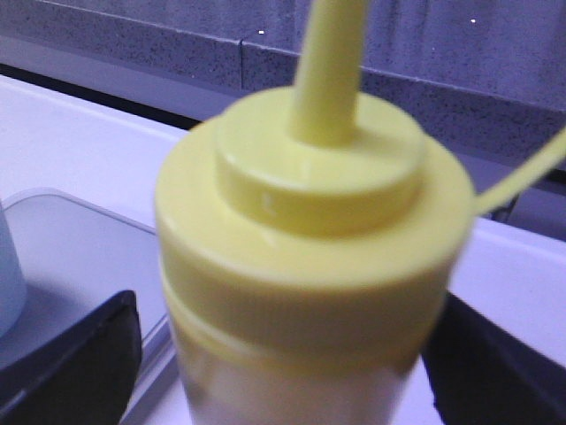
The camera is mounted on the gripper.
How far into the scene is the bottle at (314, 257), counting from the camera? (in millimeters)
65 millimeters
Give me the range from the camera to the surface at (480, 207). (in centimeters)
32.0 centimeters
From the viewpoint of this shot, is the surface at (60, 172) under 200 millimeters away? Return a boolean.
false
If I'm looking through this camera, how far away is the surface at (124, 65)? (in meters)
0.422 meters
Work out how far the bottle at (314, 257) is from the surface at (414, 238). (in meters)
0.016 meters
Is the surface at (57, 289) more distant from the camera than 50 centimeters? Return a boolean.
false
